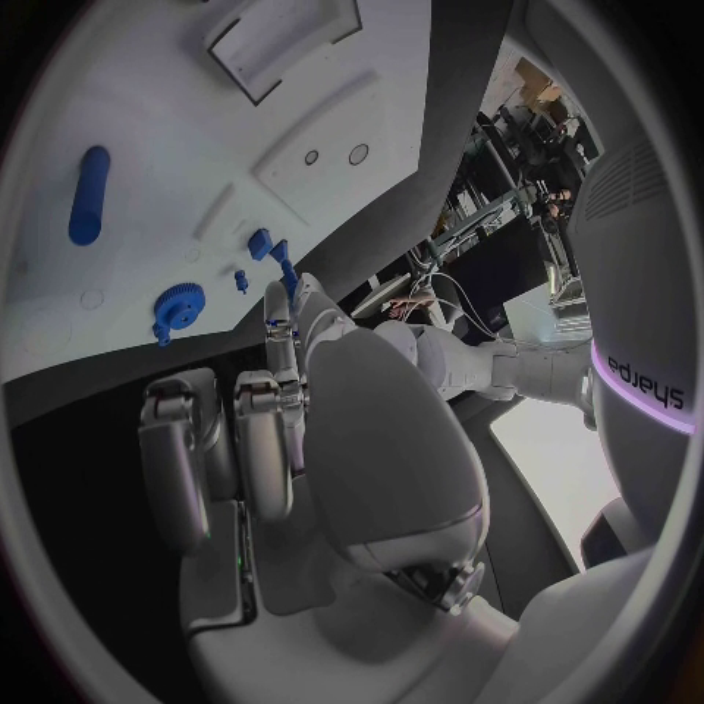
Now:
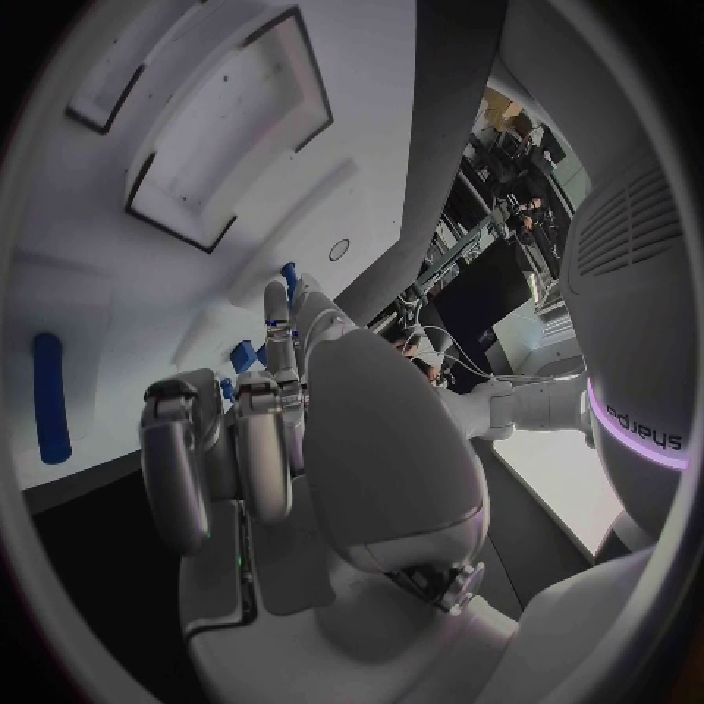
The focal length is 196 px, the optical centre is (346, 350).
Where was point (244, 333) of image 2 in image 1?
[264, 221]
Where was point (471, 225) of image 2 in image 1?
[494, 196]
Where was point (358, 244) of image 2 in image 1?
[376, 154]
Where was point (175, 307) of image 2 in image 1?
[209, 166]
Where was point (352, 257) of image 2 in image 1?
[370, 169]
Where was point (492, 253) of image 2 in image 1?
[512, 230]
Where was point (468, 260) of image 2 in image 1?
[488, 232]
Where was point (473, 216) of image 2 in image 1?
[497, 188]
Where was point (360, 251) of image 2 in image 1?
[378, 164]
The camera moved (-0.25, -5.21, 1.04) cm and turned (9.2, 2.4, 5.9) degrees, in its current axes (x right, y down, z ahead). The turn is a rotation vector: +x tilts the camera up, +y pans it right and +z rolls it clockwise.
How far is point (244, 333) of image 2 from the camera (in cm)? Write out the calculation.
In image 1: (264, 221)
Lens distortion: too large to triangulate
Estimated depth ≈ 16.6 cm
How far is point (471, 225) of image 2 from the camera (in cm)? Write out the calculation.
In image 1: (494, 196)
Lens distortion: too large to triangulate
Estimated depth ≈ 102.6 cm
